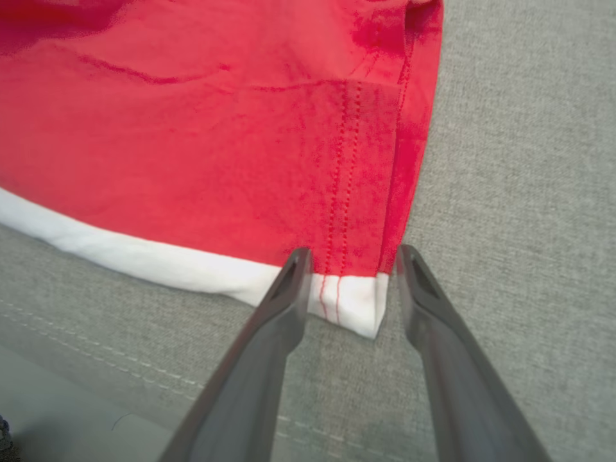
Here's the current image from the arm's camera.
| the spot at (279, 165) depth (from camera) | 0.12 metres |
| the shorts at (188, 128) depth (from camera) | 0.14 metres |
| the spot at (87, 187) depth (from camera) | 0.14 metres |
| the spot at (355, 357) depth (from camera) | 0.10 metres |
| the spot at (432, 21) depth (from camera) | 0.13 metres |
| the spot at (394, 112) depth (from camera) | 0.11 metres |
